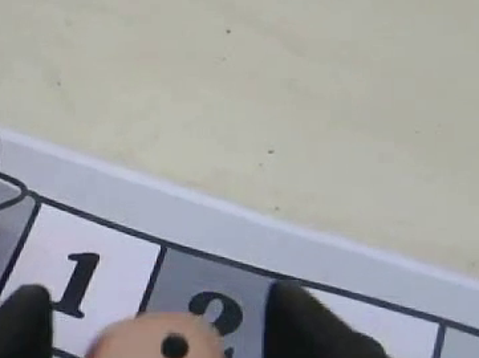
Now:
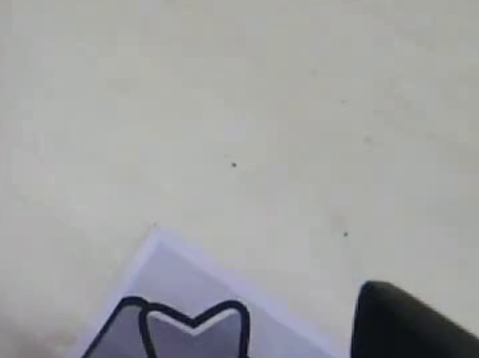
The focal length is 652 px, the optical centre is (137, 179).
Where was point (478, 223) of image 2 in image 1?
[147, 55]
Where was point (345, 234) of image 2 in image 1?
[58, 81]
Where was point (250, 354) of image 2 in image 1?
[0, 170]
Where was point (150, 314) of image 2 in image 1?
out of view
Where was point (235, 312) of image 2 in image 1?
out of view
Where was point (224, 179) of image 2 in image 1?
out of view
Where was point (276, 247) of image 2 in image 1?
[11, 100]
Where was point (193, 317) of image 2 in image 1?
out of view
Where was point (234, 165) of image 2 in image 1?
out of view
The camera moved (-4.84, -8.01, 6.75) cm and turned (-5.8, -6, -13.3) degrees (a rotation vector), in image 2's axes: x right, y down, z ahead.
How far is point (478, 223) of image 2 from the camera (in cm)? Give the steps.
Match in image 1: (147, 55)
Lens distortion: small
Corrected for the turn = (147, 55) rotated by (5.8, 6, 13.3) degrees = (253, -2)
Shift in x = 253 - 478 = -225 px
Pixels from centre = 253 - 137 = 116 px
Depth = (focal length · move right - pixels from centre · move ahead) / shift = (652 · (-4.84) - 116 · 6.75) / (-225) = (-3155.68 - 783) / (-225) = -3938.68 / (-225) = 17.5 cm
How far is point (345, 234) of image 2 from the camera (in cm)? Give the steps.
Match in image 1: (58, 81)
Lens distortion: small
Corrected for the turn = (58, 81) rotated by (5.8, 6, 13.3) degrees = (158, 5)
Shift in y = 5 - 234 = -229 px
Pixels from centre = 5 - 179 = -174 px
Depth = (focal length · move down - pixels from centre · move ahead) / shift = (652 · (-8.01) - (-174) · 6.75) / (-229) = (-5222.52 - (-1174.5)) / (-229) = -4048.02 / (-229) = 17.7 cm
